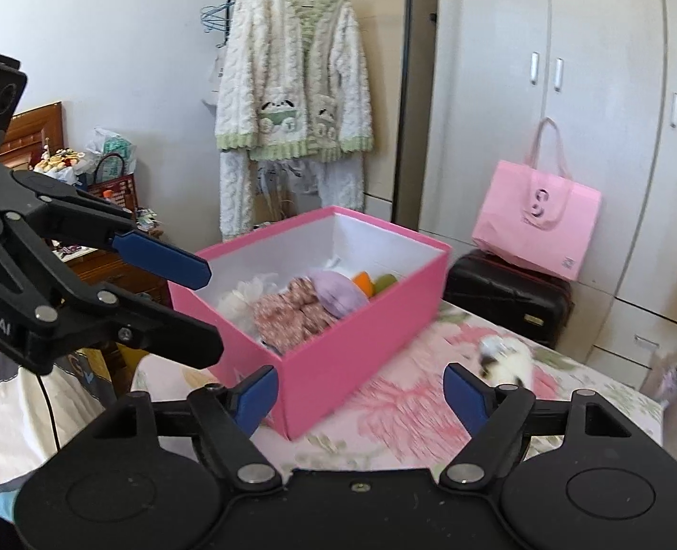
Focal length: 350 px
Quick one: the spot at (558, 92) nearer the lens than the spot at (209, 406)? Write 1 for yes and 0 for no.
=> 0
Guess how far the spot at (278, 410) is from the lens. Measure in centimeters. Reply in plain English.
=> The scene depth at the spot at (278, 410) is 28.1 cm.
Tell me how far into the scene the spot at (101, 150) sits, measured from the camera. Measure in centimeters. Reply in plain English.
=> Seen from the camera, the spot at (101, 150) lies at a depth of 109.0 cm.
Find the distance between the spot at (181, 199) and the camera. Measure in centimeters. Reply in plain English.
=> The spot at (181, 199) lies at roughly 153.8 cm from the camera.
So how far away from us is the spot at (151, 323) in this picture? Measure in centimeters. Reply in plain English.
=> Along the camera's viewing axis, the spot at (151, 323) is 11.0 cm out.
How distant is the spot at (151, 323) from the spot at (108, 143)? Measure in centimeters. Reply in plain English.
=> A straight line from the spot at (108, 143) to the spot at (151, 323) would be 140.7 cm long.
Is the spot at (108, 143) less than 90 cm out from the lens? Write 1 for yes and 0 for no.
=> 0
